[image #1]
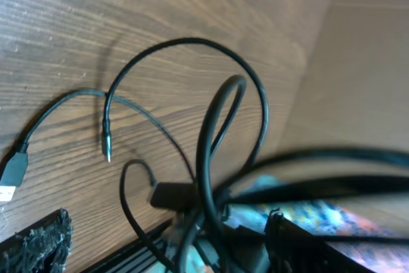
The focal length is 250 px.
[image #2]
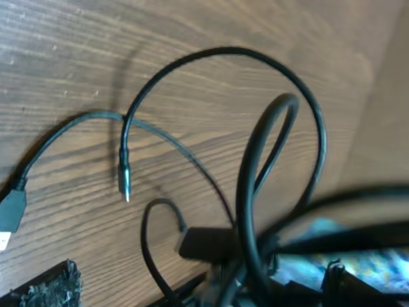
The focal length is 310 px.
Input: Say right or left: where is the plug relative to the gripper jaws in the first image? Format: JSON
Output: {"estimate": "left"}
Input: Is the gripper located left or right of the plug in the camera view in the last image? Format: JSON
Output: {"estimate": "right"}
